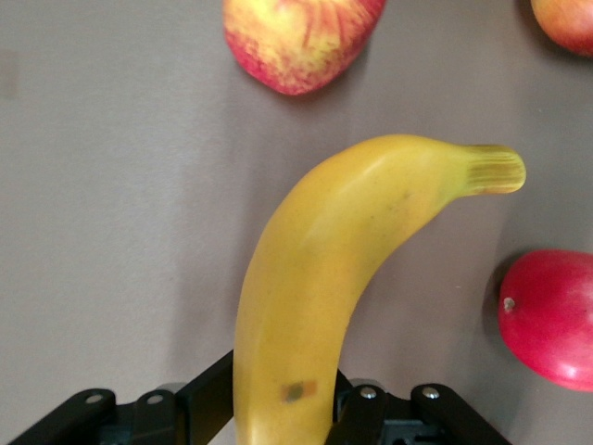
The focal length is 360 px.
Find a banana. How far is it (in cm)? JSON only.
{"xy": [365, 199], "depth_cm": 10.6}
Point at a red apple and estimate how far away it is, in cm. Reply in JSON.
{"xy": [565, 19], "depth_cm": 18.8}
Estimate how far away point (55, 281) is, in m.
0.190
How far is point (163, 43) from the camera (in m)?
0.185
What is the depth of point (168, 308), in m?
0.200
